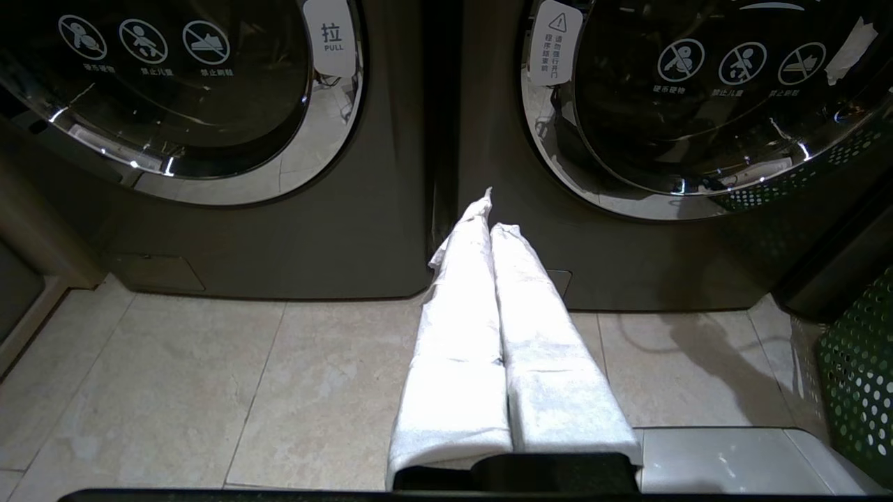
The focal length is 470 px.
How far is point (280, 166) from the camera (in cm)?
70.6
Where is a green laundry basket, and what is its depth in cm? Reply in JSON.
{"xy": [857, 340], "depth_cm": 81.6}
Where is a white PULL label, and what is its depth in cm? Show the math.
Position in the image: (544, 61)
Endpoints: (531, 39), (574, 48)
Span in pixels = √((574 − 531)² + (48 − 39)²) = 44 px
Actual span ≈ 5.4 cm
Depth = focal length × actual span / span in pixels = 470 × 5.4 / 44 = 57.7 cm
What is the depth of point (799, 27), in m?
0.540
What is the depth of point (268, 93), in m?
0.623
